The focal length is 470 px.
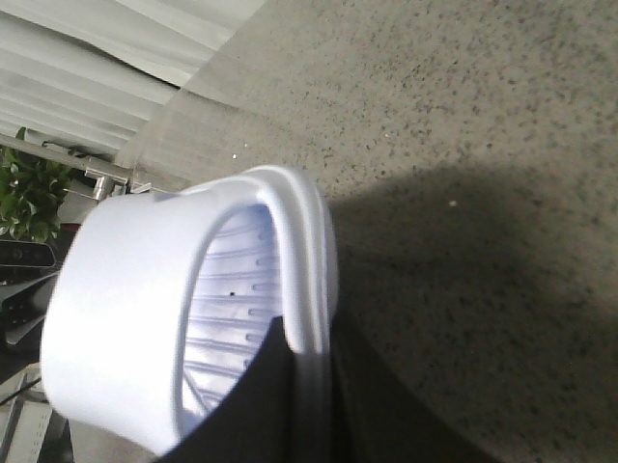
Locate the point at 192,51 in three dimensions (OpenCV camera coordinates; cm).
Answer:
(-17.8, -25.3, 70.6)

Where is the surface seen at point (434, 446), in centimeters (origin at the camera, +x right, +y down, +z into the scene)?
(1.6, 3.0, 6.3)

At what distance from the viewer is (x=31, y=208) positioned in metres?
1.455

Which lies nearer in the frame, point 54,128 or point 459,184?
point 459,184

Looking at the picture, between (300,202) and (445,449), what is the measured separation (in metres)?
0.068

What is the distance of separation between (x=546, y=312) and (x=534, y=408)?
2.9 centimetres

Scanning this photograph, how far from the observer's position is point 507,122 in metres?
0.183

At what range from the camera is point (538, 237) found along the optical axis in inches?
6.18

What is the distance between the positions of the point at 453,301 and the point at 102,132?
52.69 inches

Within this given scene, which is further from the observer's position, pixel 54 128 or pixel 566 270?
pixel 54 128

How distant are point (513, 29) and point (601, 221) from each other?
9.5cm

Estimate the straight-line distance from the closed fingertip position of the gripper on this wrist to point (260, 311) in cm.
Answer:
4.9

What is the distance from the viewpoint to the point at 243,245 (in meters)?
0.172

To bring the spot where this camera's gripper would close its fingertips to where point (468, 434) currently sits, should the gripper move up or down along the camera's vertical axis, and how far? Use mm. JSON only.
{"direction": "down", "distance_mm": 39}

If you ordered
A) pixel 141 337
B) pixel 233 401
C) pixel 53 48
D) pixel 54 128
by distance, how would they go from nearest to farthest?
1. pixel 233 401
2. pixel 141 337
3. pixel 53 48
4. pixel 54 128

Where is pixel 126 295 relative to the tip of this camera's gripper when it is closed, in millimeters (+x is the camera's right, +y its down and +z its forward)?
(-54, -11, 19)

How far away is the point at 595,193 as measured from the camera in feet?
0.476

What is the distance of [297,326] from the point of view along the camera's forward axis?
0.098 metres

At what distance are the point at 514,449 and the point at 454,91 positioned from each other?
14.6 centimetres

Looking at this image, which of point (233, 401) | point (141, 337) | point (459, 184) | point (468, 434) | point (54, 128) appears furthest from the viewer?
point (54, 128)

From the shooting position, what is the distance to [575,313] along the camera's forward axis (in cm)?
14.0

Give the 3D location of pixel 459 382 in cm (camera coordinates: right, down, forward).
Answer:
(5.1, 5.6, 16.7)

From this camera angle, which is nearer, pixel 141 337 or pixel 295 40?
pixel 141 337

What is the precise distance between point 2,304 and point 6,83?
3.016 feet

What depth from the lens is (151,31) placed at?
2.236 ft

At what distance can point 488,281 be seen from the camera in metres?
0.169

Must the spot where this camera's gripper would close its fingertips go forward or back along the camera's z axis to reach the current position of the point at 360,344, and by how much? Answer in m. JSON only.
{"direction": "back", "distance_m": 0.021}
